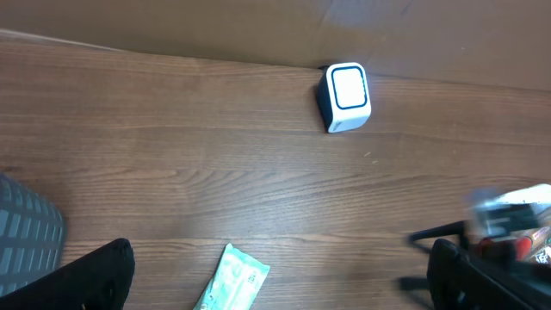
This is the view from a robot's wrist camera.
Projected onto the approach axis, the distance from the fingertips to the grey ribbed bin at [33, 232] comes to 8 in.
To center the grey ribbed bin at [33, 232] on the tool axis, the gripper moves 12 in left and 7 in down.
